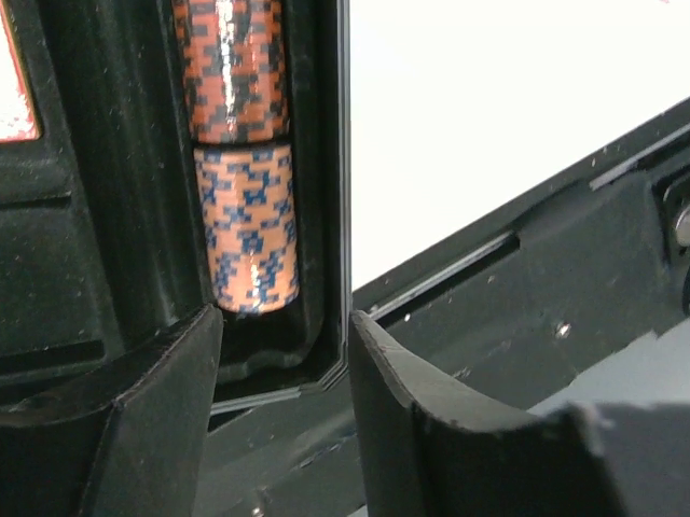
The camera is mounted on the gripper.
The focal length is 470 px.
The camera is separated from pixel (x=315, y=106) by 18.3 cm.
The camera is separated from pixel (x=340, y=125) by 17.8 cm.
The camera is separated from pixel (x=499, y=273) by 30.1 cm.
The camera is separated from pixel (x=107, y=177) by 19.0 cm.
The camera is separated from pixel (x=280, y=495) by 31.4 cm.
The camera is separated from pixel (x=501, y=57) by 24.2 cm.
